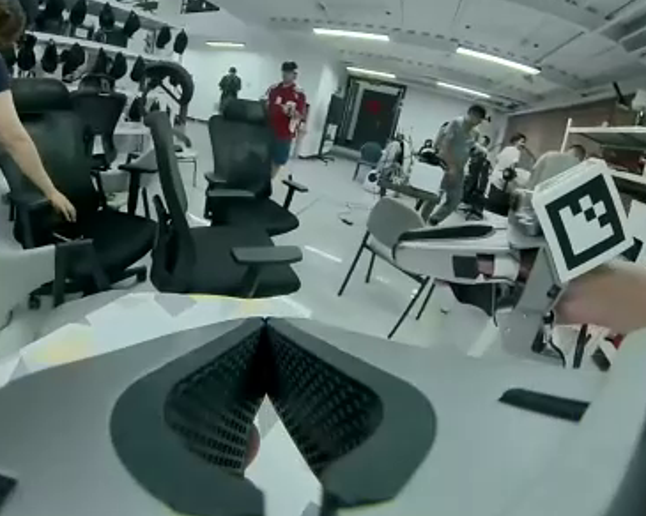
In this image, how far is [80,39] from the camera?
3.699 ft

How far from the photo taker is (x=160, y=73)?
1.790 feet

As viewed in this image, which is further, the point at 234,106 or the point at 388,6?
the point at 388,6

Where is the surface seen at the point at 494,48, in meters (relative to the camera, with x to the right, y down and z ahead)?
(3.006, -3.133, 3.232)

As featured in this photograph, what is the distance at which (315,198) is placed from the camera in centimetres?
365.7

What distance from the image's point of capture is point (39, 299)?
90.9cm

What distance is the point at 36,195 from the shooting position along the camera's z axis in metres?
0.537

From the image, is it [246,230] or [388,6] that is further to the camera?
[388,6]

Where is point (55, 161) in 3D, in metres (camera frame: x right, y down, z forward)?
(-1.248, -0.381, 0.815)

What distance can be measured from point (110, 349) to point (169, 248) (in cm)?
64.4

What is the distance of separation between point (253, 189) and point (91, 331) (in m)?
1.572

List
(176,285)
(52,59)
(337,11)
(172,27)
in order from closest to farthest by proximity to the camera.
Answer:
(176,285) → (52,59) → (172,27) → (337,11)

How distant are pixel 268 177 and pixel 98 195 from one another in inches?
44.38

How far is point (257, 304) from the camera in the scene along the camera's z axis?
53.8 cm

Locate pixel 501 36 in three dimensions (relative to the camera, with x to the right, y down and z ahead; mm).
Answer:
(2796, -2935, 2752)

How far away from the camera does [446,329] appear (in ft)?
6.266

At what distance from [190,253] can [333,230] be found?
84.54 inches

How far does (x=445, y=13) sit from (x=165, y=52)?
12.053 feet

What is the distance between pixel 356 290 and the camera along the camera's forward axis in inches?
79.95

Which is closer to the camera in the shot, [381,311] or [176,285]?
[176,285]

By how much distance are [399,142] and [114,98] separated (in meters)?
2.683

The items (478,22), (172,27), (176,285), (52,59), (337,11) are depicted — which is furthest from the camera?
(337,11)

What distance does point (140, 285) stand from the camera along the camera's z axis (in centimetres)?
139.6
